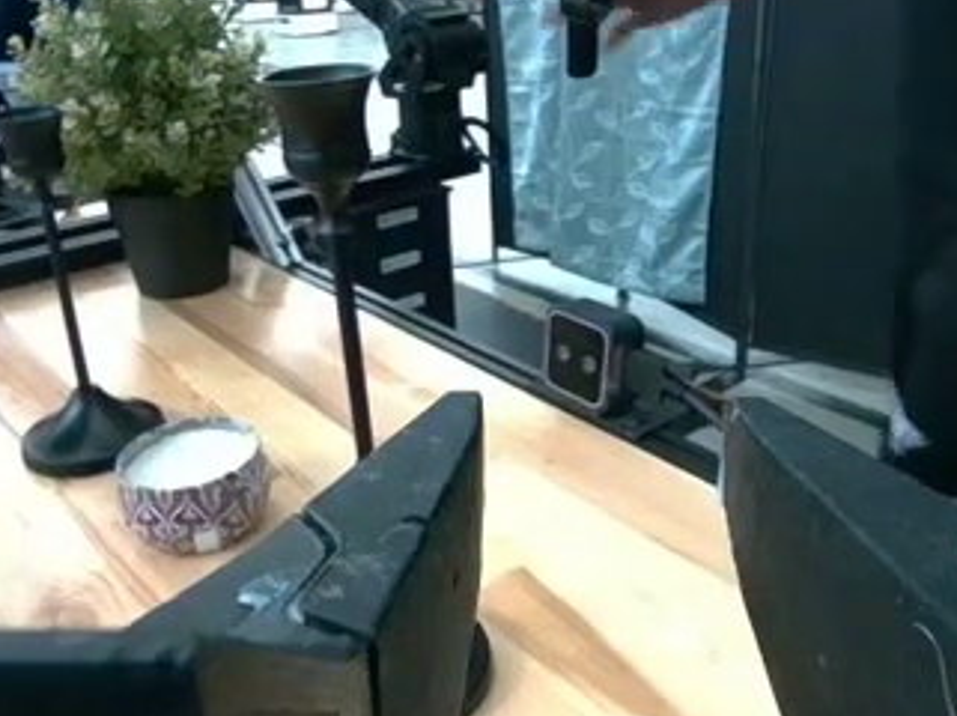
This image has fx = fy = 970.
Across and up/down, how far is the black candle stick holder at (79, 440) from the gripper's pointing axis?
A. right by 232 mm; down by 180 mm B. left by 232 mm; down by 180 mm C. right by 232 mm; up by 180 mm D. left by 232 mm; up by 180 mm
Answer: B
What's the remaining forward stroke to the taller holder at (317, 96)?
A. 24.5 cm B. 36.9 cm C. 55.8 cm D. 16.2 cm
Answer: D
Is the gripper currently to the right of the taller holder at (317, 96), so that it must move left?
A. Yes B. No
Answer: A
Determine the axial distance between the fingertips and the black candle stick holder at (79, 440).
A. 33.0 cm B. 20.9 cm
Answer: A
